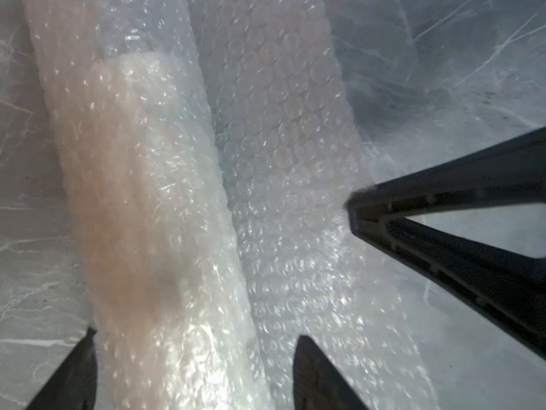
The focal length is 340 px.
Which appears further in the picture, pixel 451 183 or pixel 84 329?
pixel 84 329

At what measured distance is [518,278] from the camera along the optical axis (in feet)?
0.45

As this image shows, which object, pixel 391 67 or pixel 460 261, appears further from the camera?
pixel 391 67

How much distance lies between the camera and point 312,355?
9.3cm

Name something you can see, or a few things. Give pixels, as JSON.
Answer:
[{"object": "pale vase", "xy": [137, 156]}]

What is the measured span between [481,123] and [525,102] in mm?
38

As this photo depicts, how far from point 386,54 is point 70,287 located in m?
0.23

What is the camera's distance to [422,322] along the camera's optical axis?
24.3cm

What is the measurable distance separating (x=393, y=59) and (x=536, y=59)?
0.356ft

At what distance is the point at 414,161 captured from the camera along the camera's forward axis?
0.24m

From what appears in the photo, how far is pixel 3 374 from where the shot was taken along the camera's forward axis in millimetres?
164

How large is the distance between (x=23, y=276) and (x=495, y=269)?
208mm

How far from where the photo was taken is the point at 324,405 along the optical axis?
8.3cm

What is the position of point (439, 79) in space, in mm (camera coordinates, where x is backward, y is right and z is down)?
(-245, 106, -79)

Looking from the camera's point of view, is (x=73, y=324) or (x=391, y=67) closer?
(x=73, y=324)

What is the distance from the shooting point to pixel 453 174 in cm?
12.6

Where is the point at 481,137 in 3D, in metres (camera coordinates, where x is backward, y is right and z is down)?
(-0.257, 0.133, -0.044)

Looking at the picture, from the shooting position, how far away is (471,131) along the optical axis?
253 mm
